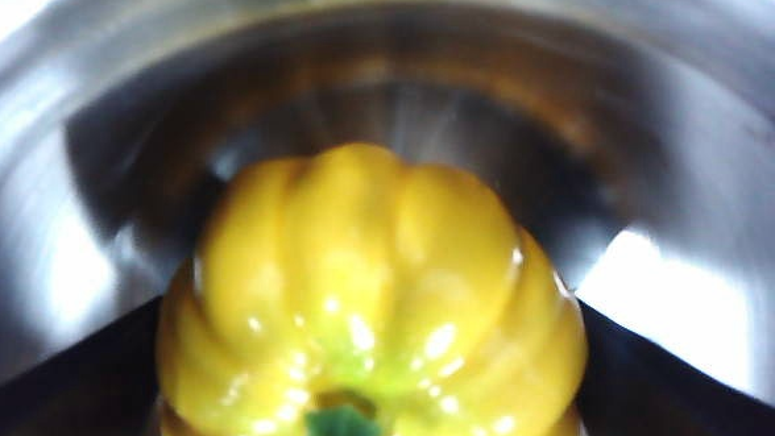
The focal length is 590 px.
distance from camera to the pumpkin at (371, 318)? (in centimeters) A rough figure will do.
=> ~8cm.
